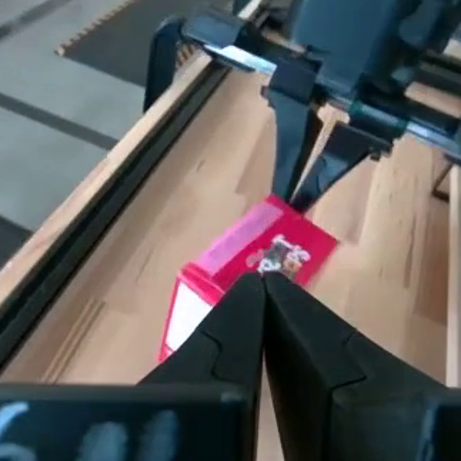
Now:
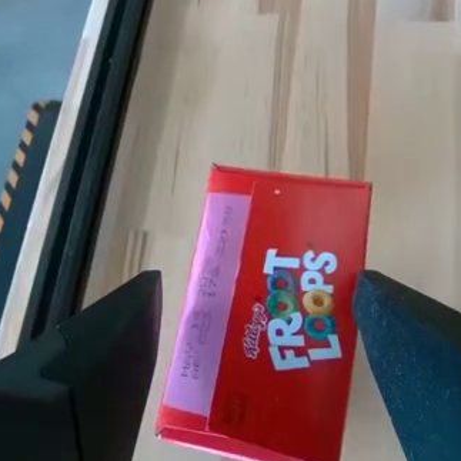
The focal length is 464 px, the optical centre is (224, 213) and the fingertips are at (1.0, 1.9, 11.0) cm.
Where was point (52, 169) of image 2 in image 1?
[48, 229]
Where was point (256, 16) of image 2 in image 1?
[233, 193]
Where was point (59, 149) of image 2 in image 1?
[60, 218]
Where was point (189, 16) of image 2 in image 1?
[188, 175]
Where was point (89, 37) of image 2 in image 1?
[112, 159]
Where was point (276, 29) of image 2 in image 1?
[244, 205]
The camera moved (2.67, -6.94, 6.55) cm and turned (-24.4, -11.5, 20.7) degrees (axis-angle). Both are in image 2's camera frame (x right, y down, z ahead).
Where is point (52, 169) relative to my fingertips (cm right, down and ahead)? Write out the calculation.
In image 1: (48, 229)
Lens distortion: small
Without the rotation = (48, 229) rotated by (24.4, 11.5, -20.7) degrees = (122, 77)
Shift in y = 77 - 169 = -92 px
Pixels from centre = 77 - 213 = -136 px
Depth = (focal length * move down - pixels from centre * move ahead) / shift = (464 * (-6.94) - (-136) * 6.55) / (-92) = (-3220.16 - (-890.8)) / (-92) = -2329.36 / (-92) = 25.3 cm
Right of the camera = (x - centre x) * depth / focal length = (52 - 224) * 25.3 / 464 = -9.4 cm
Down from the camera = (y - centre y) * depth / focal length = (169 - 213) * 25.3 / 464 = -2.4 cm
From the fingertips = (right, down, depth) - fingertips = (-9.4, -2.4, 25.3) - (1.0, 1.9, 11.0) = (-10.4, -4.3, 14.3) cm
Between the fingers? no
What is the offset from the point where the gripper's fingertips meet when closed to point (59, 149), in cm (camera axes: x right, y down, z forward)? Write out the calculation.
In image 1: (60, 218)
Lens distortion: small
Without the rotation = (60, 218) rotated by (24.4, 11.5, -20.7) degrees = (128, 62)
Shift in y = 62 - 149 = -87 px
Pixels from centre = 62 - 213 = -151 px
Depth = (focal length * move down - pixels from centre * move ahead) / shift = (464 * (-6.94) - (-151) * 6.55) / (-87) = (-3220.16 - (-989.05)) / (-87) = -2231.11 / (-87) = 25.6 cm
Right of the camera = (x - centre x) * depth / focal length = (59 - 224) * 25.6 / 464 = -9.1 cm
Down from the camera = (y - centre y) * depth / focal length = (149 - 213) * 25.6 / 464 = -3.5 cm
From the fingertips = (right, down, depth) - fingertips = (-9.1, -3.5, 25.6) - (1.0, 1.9, 11.0) = (-10.1, -5.4, 14.6) cm
Between the fingers? no
